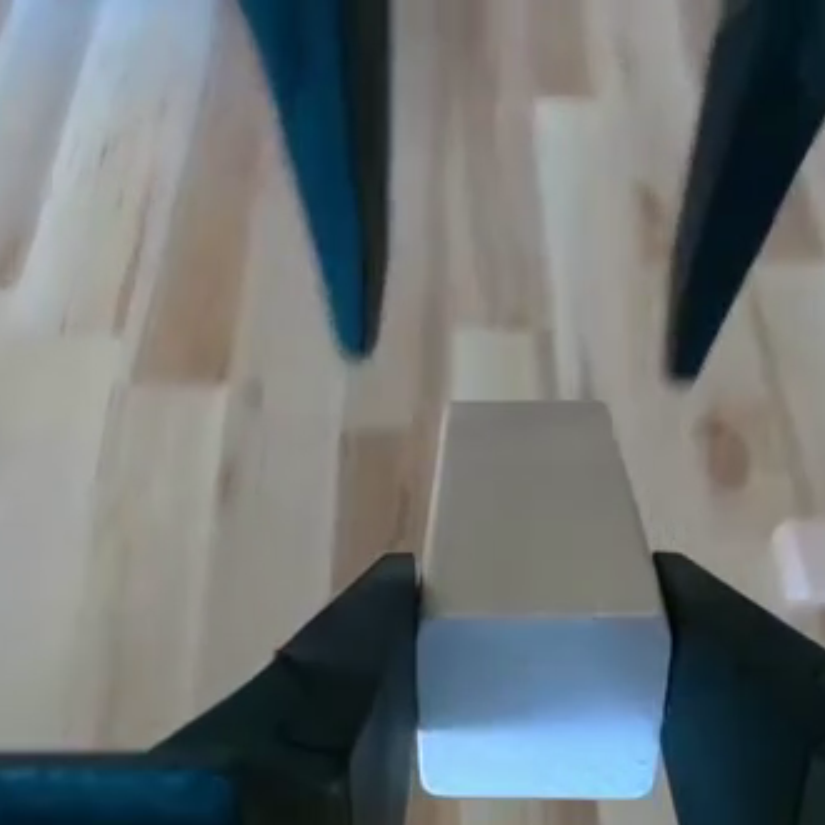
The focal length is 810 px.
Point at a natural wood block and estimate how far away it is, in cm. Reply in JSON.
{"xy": [543, 636], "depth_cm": 9.1}
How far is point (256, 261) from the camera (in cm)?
34.9
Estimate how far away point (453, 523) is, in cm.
10.6
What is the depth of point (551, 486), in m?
0.11
